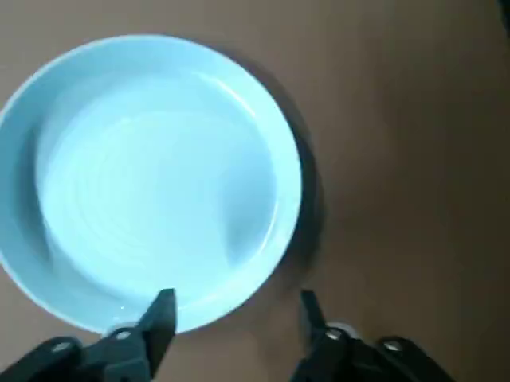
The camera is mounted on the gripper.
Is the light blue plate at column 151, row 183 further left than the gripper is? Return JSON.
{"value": true}
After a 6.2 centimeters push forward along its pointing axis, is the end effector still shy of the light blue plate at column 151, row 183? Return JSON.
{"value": false}
